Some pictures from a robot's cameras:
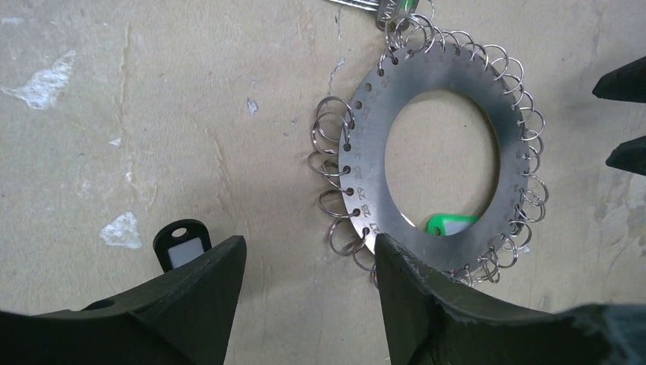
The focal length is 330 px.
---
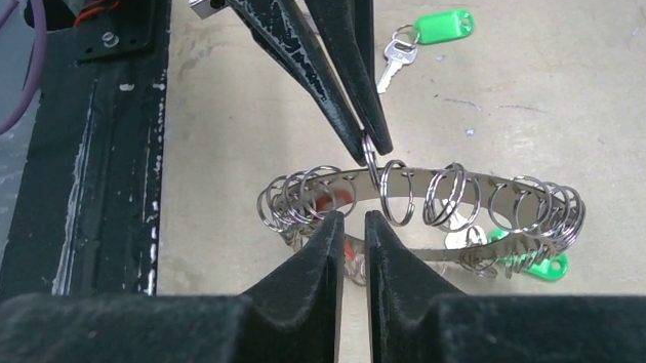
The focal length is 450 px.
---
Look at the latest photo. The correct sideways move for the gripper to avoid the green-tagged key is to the left.
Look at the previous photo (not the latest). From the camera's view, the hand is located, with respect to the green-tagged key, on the left.
